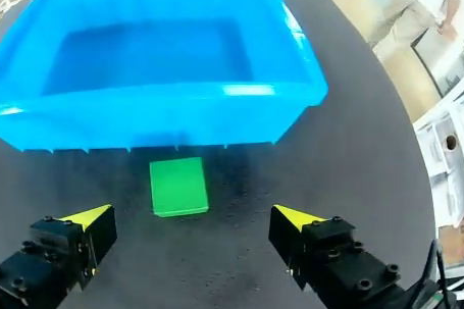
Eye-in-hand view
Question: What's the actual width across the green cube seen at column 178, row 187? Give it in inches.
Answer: 1.2 in, roughly.

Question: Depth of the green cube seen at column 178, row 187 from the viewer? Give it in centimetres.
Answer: It's about 11.5 cm away.

